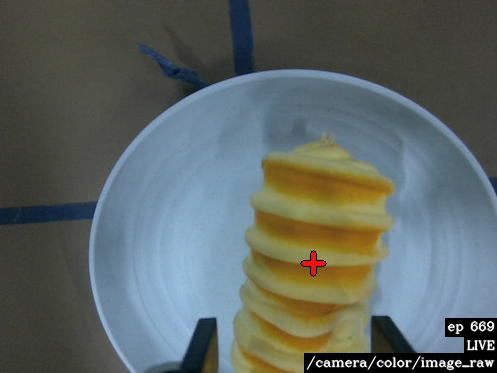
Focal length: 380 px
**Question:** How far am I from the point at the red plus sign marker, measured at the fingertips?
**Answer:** 3.3 cm.

